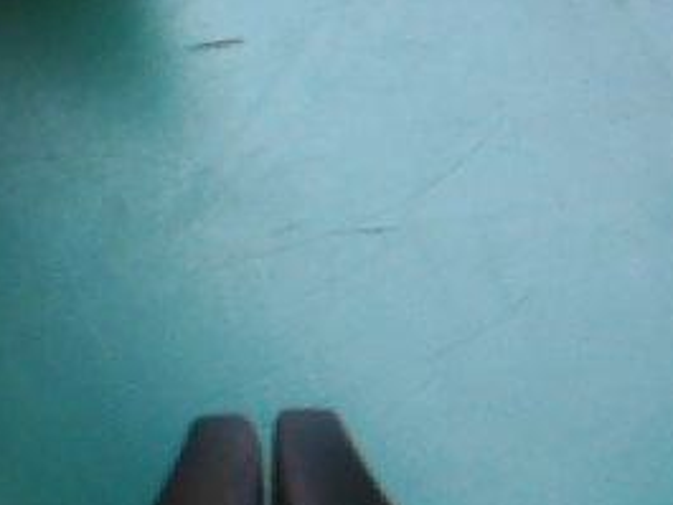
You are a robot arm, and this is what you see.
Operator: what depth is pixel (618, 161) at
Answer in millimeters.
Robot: 209 millimeters
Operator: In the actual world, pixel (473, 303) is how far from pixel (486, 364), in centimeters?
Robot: 1.0 centimeters
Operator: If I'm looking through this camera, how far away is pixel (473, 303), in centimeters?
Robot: 20.5 centimeters
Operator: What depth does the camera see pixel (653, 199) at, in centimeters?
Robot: 20.8 centimeters
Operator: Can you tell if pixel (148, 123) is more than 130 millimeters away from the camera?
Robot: yes
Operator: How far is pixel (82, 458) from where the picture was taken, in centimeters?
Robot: 19.8 centimeters
